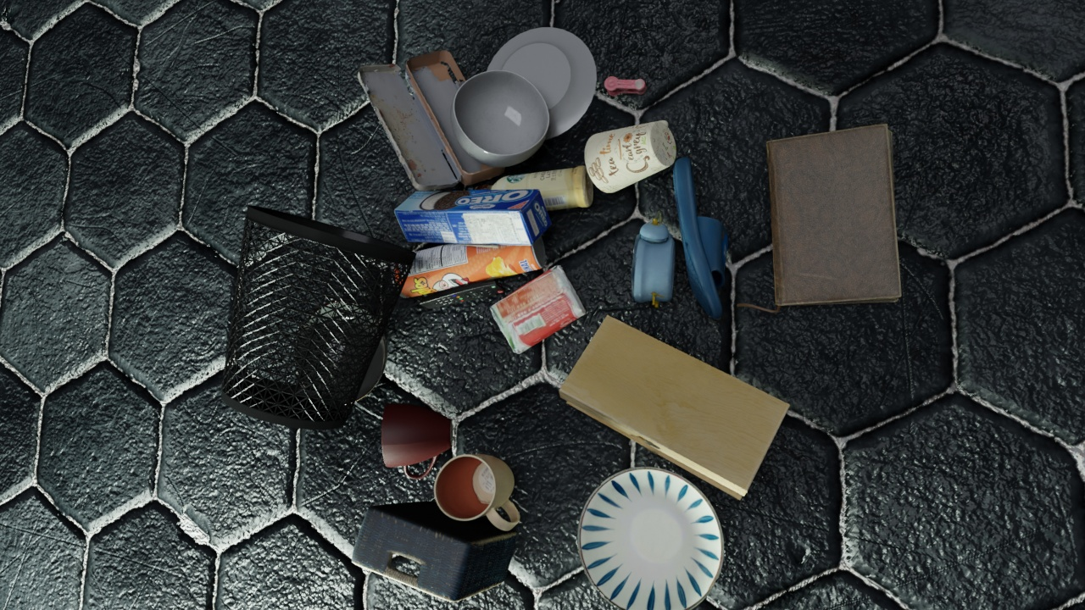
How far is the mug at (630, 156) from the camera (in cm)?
102.6
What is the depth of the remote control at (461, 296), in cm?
110.2
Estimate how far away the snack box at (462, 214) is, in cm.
106.1
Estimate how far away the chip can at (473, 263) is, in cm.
109.1
